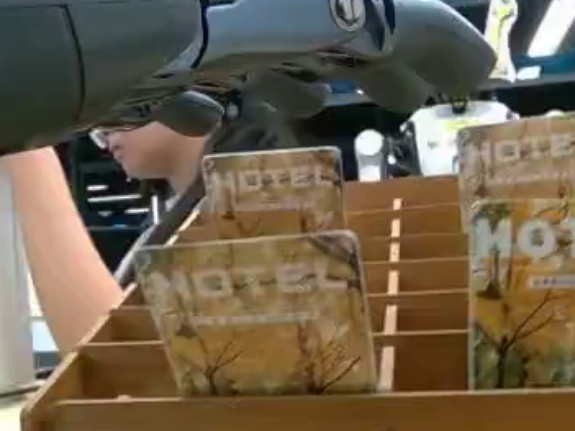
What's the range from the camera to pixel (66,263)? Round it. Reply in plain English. Along the camera's viewing axis, pixel (66,263) is 28in out.
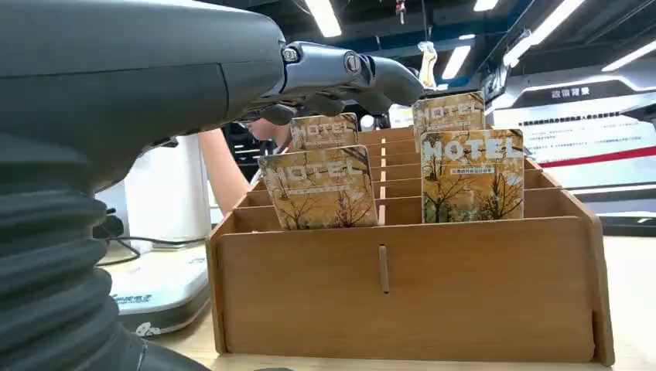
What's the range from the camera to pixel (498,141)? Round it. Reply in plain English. Along the camera's viewing axis, pixel (498,141) is 7in out.
